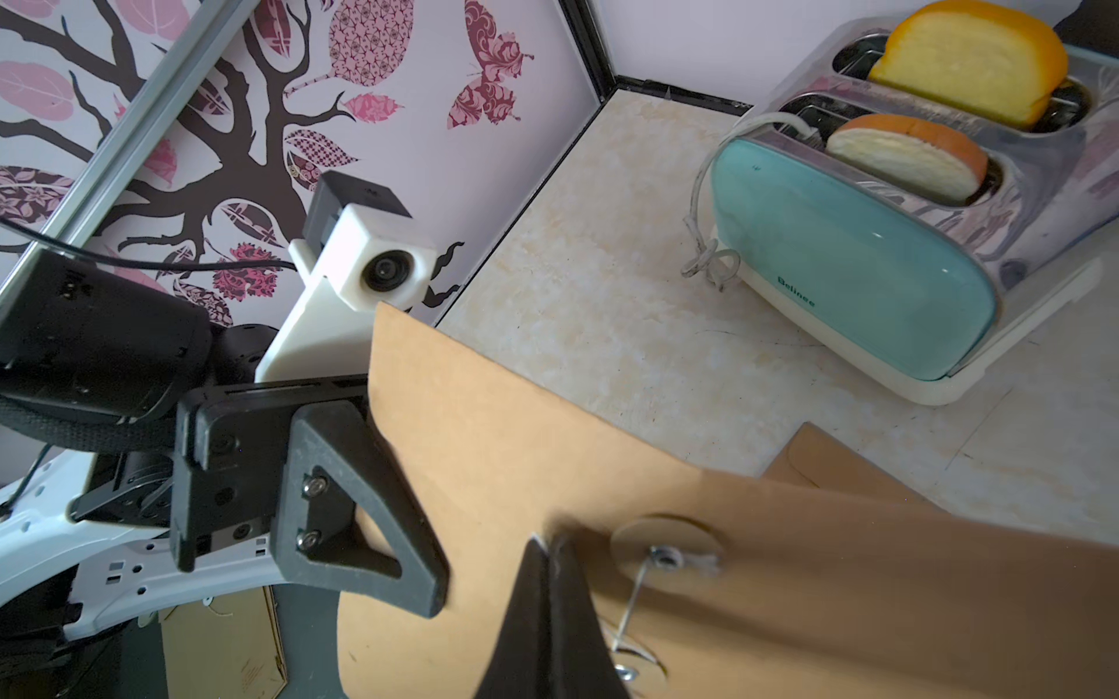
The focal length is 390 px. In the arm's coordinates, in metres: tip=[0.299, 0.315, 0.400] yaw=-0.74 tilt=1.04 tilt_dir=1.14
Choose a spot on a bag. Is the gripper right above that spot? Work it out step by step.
Bag: at (514, 435)
Spot straight below the gripper: (720, 566)
Gap right in the picture ≈ -0.005 m
Gap up in the picture ≈ 0.026 m
Picture right, in the arm's axes = (cos(yaw), sin(yaw)) = (cos(-0.74), sin(-0.74)) = (0.738, -0.674)
Picture up, in the arm's axes = (-sin(yaw), cos(yaw)) = (0.674, 0.738)
Move = gap right * picture right + gap up * picture up = -0.005 * (0.738, -0.674) + 0.026 * (0.674, 0.738) = (0.014, 0.023) m
New position = tip + move = (0.299, 0.315) + (0.014, 0.023) = (0.313, 0.338) m
Distance to move = sqrt(0.014^2 + 0.023^2) = 0.027 m
Lined up (within 0.02 m)? 0.027 >= 0.02, so no
